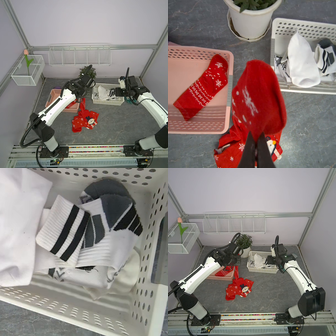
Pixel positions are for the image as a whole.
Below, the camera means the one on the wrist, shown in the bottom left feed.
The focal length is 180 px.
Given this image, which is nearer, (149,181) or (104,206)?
(104,206)

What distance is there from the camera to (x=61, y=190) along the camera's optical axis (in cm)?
32.0

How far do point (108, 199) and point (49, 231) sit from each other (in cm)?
8.9

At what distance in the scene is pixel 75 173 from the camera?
29.6cm

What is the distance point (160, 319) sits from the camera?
212 mm

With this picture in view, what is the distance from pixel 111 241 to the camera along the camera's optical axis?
250mm

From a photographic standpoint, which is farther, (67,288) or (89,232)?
(67,288)

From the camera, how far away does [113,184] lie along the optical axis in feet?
0.913

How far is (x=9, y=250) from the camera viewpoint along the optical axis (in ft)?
0.765

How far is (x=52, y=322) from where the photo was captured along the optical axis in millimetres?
290

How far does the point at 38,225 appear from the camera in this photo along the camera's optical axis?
0.241 m

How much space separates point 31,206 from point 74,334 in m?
0.190

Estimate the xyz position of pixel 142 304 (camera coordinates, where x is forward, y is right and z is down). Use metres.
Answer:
(0.245, 0.067, 0.059)

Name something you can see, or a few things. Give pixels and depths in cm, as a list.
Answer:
- white striped socks [63,231]: 24.0 cm

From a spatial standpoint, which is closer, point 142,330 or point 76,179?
point 142,330

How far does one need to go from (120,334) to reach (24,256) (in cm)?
13.9

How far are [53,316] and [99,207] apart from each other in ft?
0.465

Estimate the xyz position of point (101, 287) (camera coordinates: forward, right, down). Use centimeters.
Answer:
(26.9, 2.2, 4.5)
